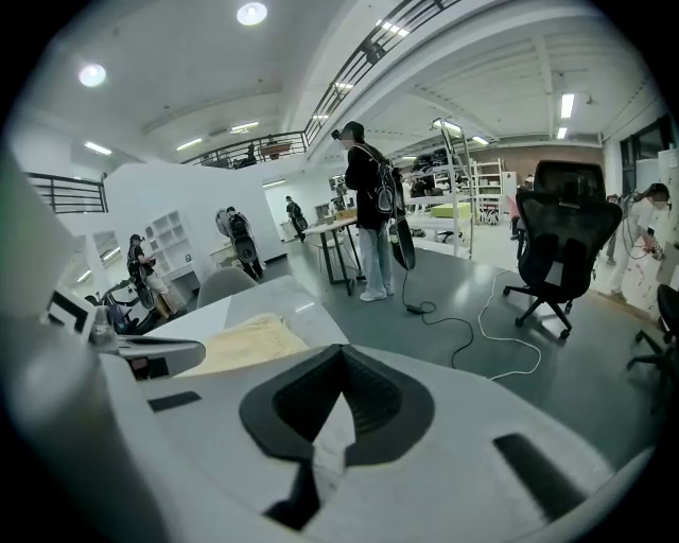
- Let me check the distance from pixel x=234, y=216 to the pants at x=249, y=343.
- about 2.69m
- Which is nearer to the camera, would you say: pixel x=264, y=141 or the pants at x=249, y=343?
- the pants at x=249, y=343
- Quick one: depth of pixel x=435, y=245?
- about 2.56m
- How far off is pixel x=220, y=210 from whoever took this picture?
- about 2.96m
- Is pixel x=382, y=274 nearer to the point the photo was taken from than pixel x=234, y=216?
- yes
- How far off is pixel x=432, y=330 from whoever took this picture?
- about 1.03m
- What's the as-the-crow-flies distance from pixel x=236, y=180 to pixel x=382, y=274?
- about 3.74m
